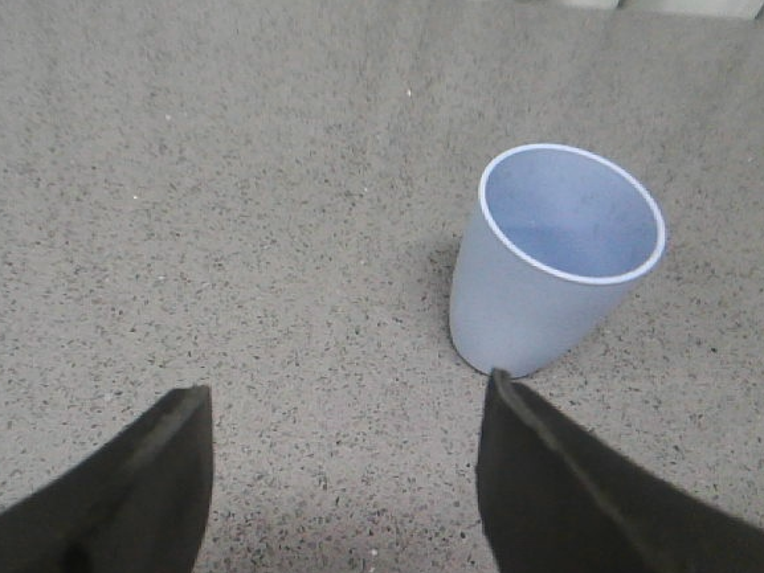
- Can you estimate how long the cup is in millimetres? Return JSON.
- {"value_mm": 113}
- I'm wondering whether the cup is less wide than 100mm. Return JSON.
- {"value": true}
